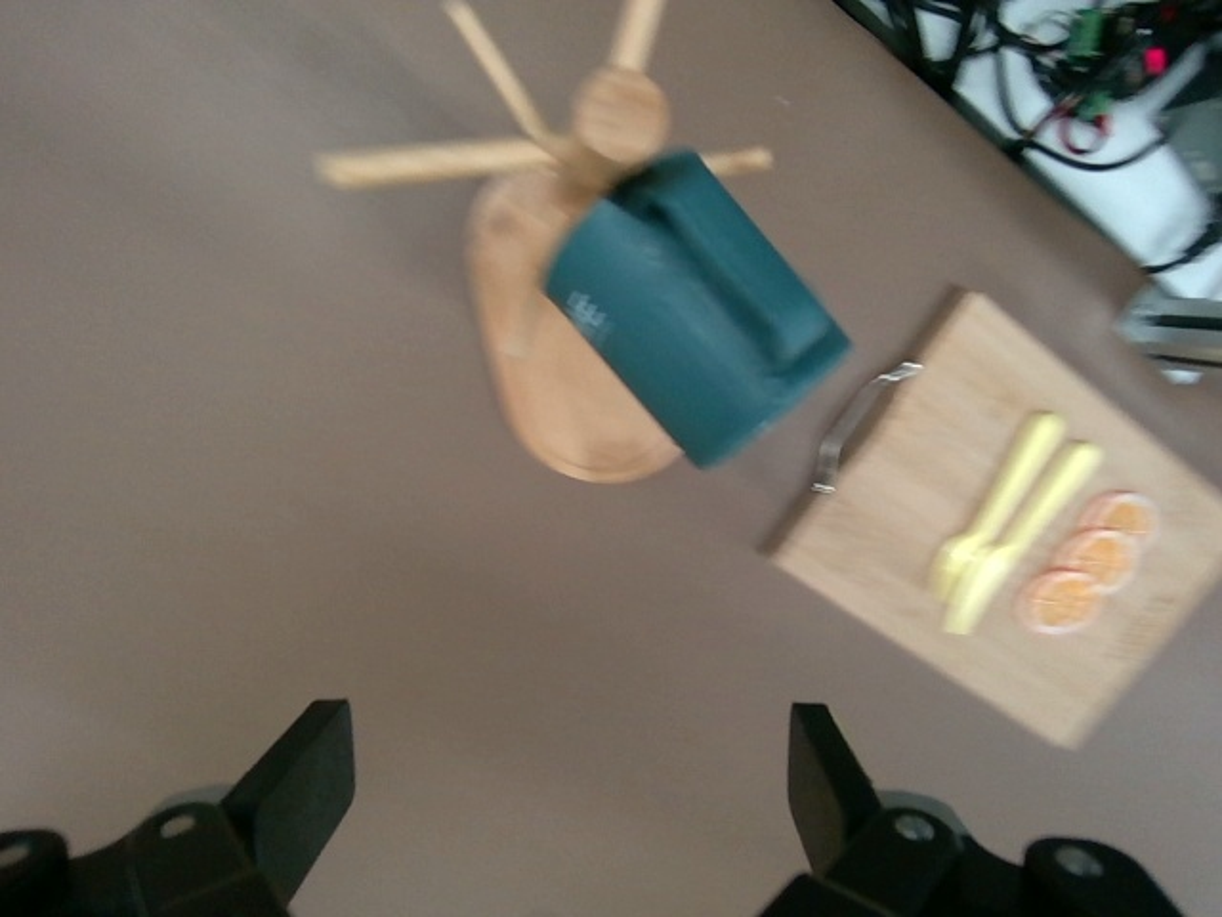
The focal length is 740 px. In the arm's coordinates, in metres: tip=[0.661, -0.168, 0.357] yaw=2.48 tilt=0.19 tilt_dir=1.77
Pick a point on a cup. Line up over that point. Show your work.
Cup: at (697, 316)
Spot straight below the gripper: (525, 448)
Gap right in the picture ≈ 0.057 m
Gap up in the picture ≈ 0.091 m
Picture right, in the arm's axes = (cos(yaw), sin(yaw)) = (cos(2.48), sin(2.48)) = (-0.789, 0.614)
Picture up, in the arm's axes = (-sin(yaw), cos(yaw)) = (-0.614, -0.789)
Move = gap right * picture right + gap up * picture up = 0.057 * (-0.789, 0.614) + 0.091 * (-0.614, -0.789) = (-0.101, -0.037) m
Target = tip + move = (0.661, -0.168) + (-0.101, -0.037) = (0.560, -0.205) m
Length of the move = sqrt((-0.101)^2 + (-0.037)^2) = 0.108 m
Lined up to begin with (within 0.02 m)? 0.108 >= 0.02, so no
